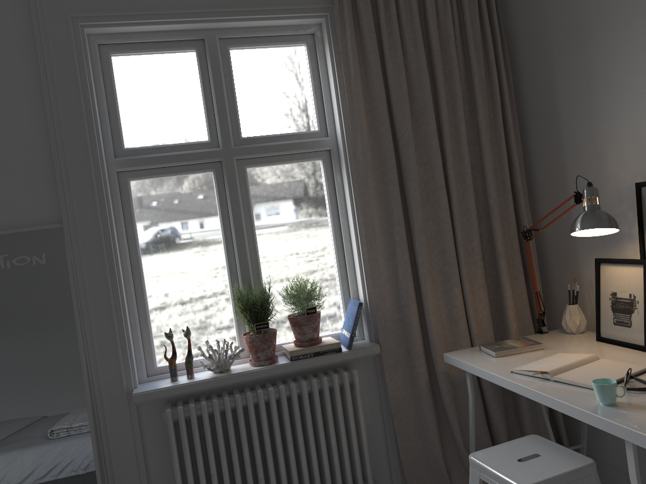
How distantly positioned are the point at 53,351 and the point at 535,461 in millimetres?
1843

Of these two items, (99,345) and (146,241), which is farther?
(146,241)

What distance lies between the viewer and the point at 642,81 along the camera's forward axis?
80.3 inches

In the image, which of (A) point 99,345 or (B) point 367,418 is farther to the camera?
(B) point 367,418

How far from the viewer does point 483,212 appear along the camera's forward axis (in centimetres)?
270

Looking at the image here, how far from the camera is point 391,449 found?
2629mm

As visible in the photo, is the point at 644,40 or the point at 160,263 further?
the point at 160,263

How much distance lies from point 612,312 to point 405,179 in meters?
1.00

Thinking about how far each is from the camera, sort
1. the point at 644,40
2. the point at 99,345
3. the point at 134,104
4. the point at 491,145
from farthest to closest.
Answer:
the point at 491,145
the point at 134,104
the point at 99,345
the point at 644,40

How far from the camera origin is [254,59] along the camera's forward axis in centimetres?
263

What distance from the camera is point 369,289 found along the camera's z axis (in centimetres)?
261

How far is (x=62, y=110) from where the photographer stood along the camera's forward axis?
2.28 m

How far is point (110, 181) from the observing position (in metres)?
2.41

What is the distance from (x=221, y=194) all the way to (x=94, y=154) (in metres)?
0.56

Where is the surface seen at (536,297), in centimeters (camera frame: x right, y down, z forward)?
(97, 26, 253)

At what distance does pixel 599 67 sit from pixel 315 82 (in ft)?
4.00

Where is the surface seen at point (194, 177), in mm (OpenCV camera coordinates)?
(-586, -286, 2553)

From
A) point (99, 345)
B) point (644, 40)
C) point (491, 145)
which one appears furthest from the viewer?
point (491, 145)

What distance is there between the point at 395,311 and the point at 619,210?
102cm

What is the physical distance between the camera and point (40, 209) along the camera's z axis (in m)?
2.28

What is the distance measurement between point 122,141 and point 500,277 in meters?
1.82

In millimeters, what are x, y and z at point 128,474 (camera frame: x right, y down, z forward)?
(-811, 977, 2331)

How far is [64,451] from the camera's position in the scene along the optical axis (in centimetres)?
222
